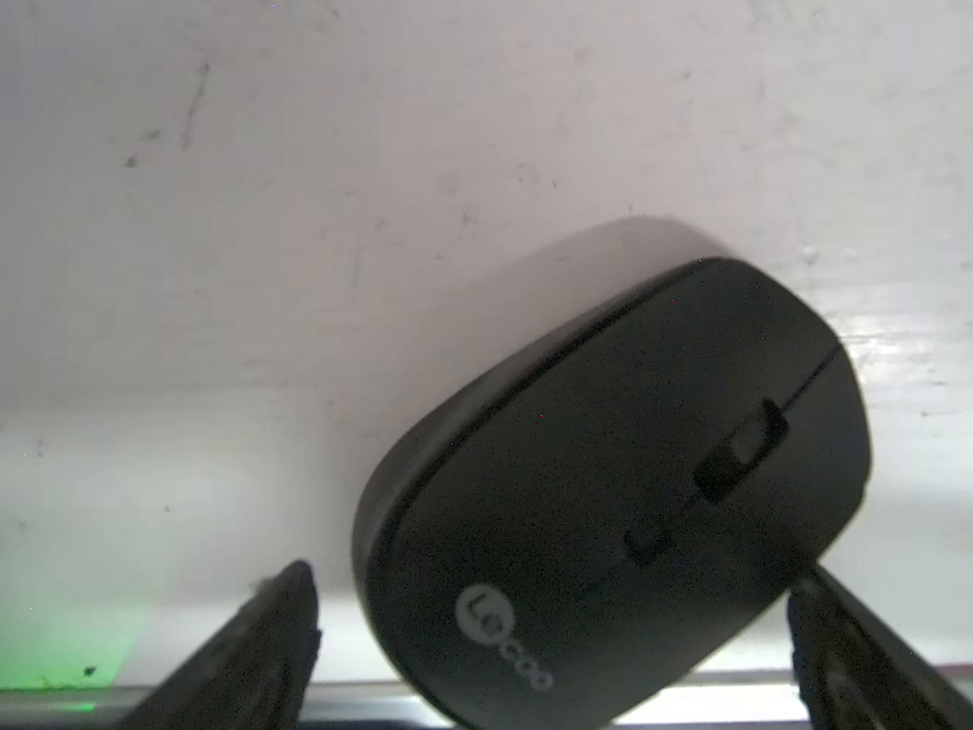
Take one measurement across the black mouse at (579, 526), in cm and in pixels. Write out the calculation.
True size ≈ 8.7 cm
Edges: (385, 653), (845, 353)
Apparent size = √((845 - 385)² + (653 - 353)²) = 549 px
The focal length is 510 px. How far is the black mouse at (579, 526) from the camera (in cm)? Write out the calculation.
Distance = focal length · true size / apparent size = 510 · 8.7 / 549 = 8.1 cm
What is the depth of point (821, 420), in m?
0.083
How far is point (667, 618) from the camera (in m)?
0.083
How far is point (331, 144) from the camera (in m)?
0.095
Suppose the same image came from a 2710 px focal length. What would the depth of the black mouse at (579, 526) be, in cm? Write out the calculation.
Distance = focal length · true size / apparent size = 2710 · 8.7 / 549 = 42.9 cm
